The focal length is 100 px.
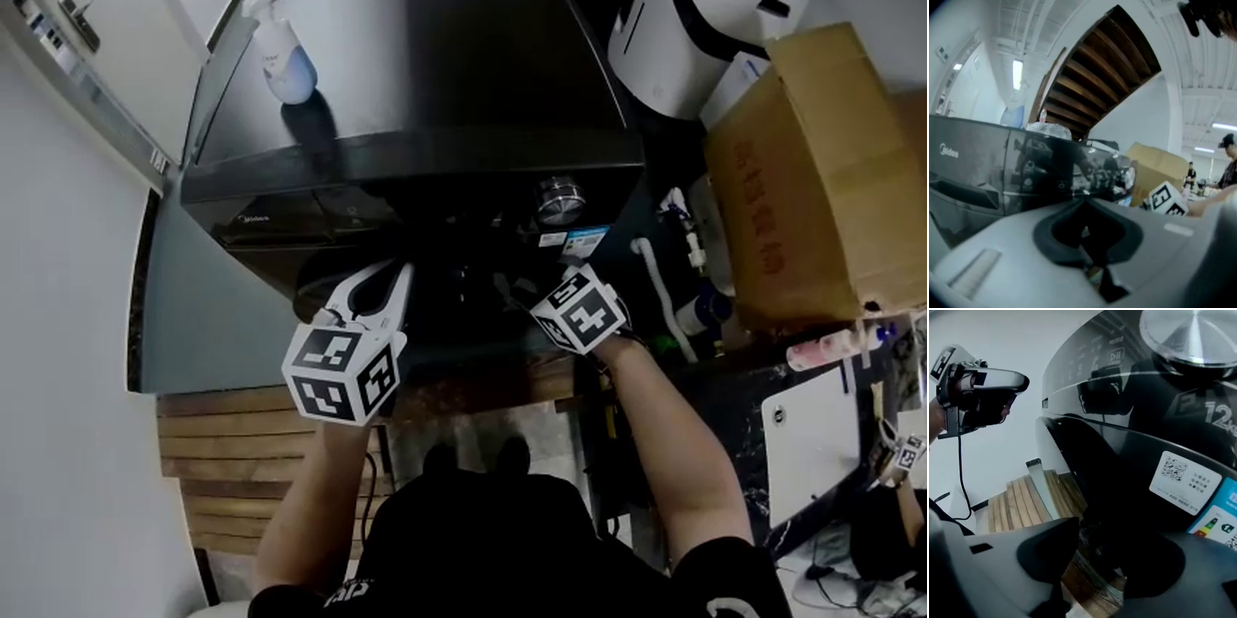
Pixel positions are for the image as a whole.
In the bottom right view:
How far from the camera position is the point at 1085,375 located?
0.309 ft

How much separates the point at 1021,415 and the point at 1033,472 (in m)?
0.72

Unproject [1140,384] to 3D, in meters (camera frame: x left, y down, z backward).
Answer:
(-0.035, -0.053, -0.052)

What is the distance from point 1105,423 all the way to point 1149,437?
45 mm

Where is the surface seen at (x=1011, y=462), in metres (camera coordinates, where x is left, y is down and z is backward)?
(0.934, -0.019, -1.267)

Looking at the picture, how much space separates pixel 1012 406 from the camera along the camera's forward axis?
3.433 ft

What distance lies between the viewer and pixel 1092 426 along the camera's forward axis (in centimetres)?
11.0

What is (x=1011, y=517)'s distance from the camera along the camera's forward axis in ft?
2.83

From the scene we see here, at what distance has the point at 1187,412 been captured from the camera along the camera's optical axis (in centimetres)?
3.5

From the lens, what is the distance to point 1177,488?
0.05 meters

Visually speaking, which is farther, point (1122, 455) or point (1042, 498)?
point (1042, 498)

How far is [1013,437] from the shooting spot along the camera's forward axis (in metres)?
1.18

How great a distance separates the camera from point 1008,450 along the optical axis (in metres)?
1.20

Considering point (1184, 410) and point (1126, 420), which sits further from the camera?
point (1126, 420)

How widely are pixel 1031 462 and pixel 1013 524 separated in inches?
32.93

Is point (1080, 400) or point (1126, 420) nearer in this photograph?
point (1126, 420)

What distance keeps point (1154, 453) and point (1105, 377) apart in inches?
3.00
